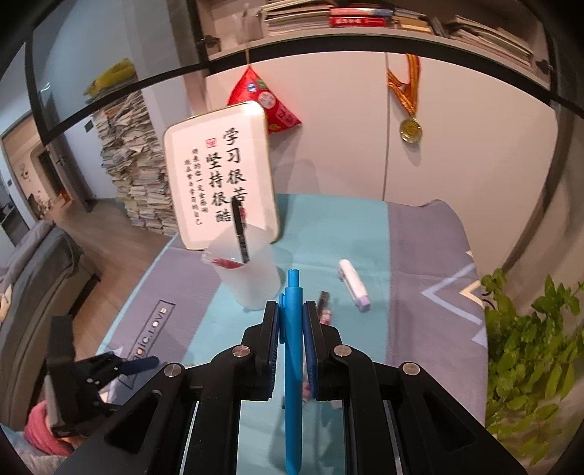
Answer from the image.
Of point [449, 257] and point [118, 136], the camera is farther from point [118, 136].
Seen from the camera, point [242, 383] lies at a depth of 2.7 inches.
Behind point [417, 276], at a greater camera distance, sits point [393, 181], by 10.7 inches.
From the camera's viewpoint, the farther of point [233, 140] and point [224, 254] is point [233, 140].
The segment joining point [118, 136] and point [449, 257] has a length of 57.6 inches.
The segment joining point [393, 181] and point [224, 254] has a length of 20.2 inches.
